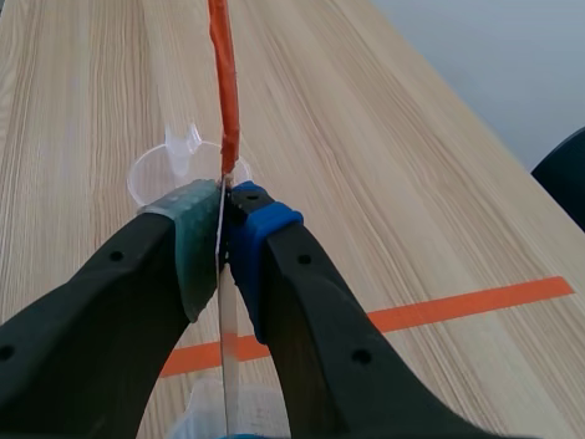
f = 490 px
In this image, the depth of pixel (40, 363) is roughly 6.2 cm.
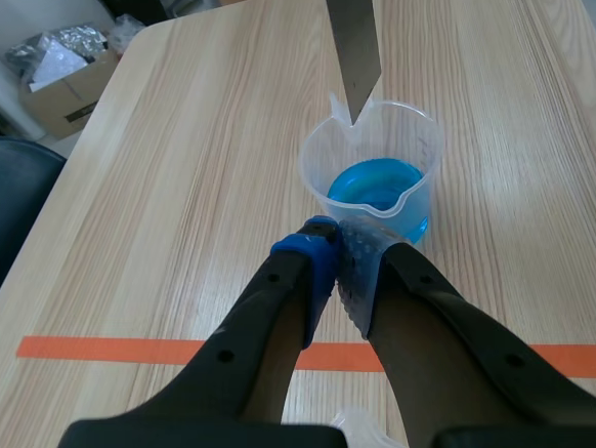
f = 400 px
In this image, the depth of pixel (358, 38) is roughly 19.3 cm.
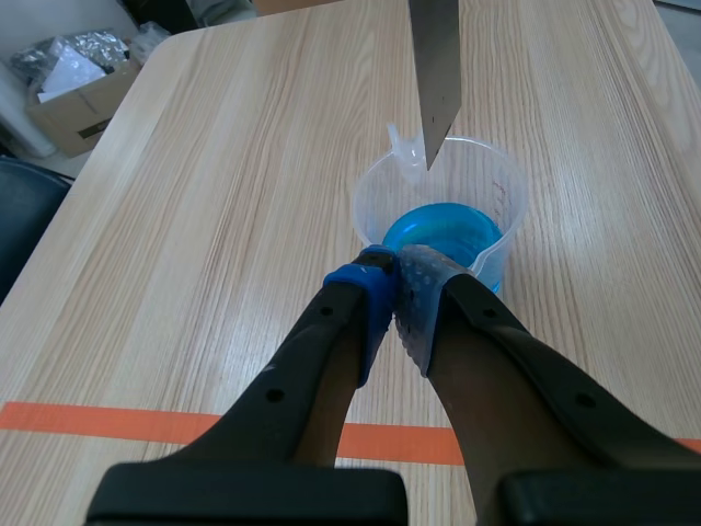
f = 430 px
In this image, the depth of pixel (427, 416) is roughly 25.5 cm.
